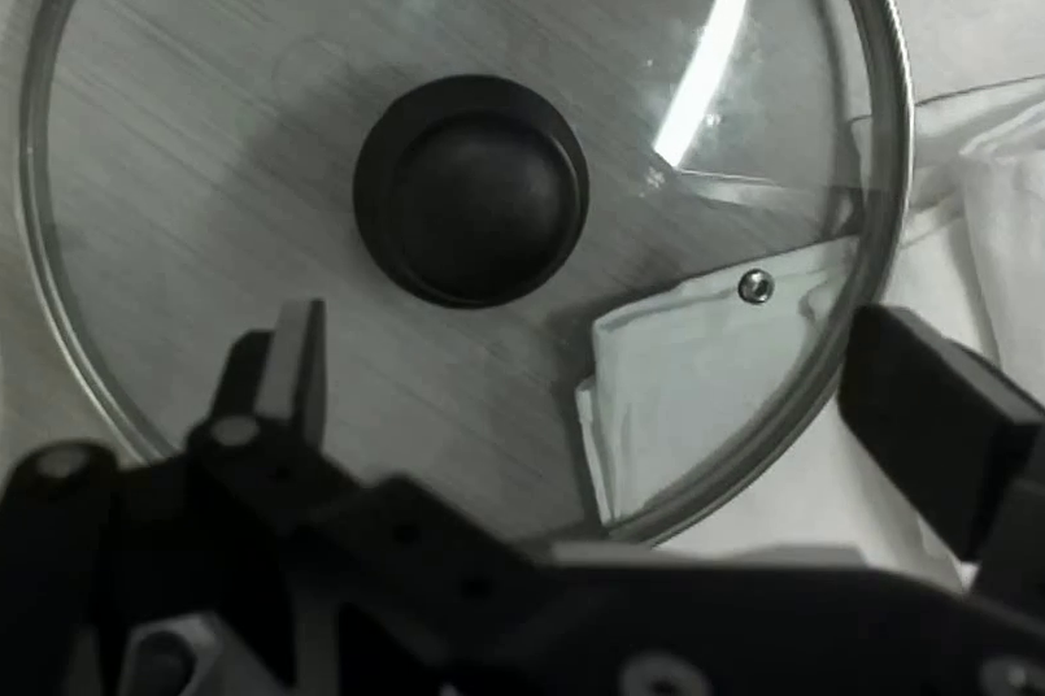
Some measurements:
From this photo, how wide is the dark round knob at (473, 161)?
2.1 inches.
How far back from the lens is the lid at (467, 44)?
10.5 inches.
